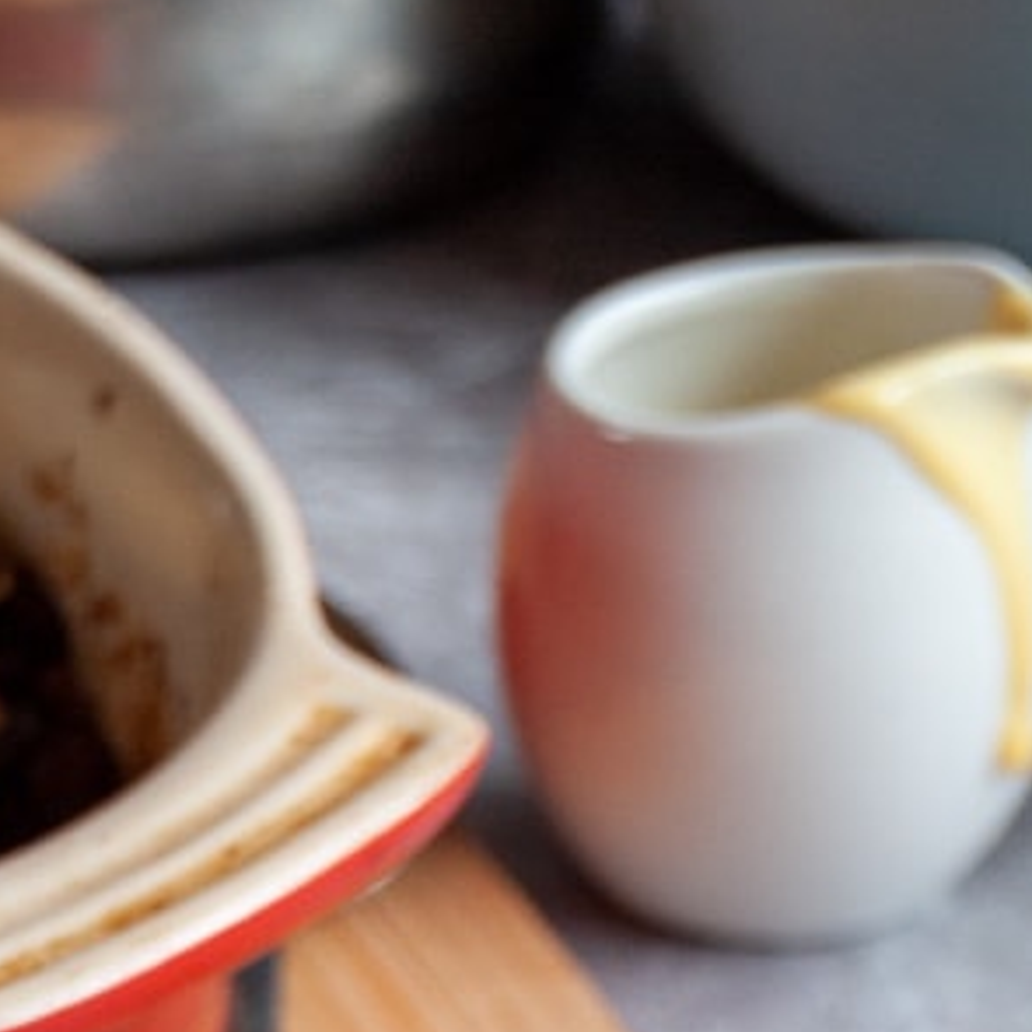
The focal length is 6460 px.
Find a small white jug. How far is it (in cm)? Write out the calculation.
Location: (799, 578)
Opposite edges: (701, 928), (890, 250)
Size in the image = sqrt((890 - 701)^2 + (928 - 250)^2) = 704 px
True size ≈ 7.7 cm
Depth = focal length * true size / size in the image = 6460 * 7.7 / 704 = 70.7 cm
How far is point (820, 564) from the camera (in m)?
0.69
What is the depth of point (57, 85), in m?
0.82
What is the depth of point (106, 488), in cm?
68.5
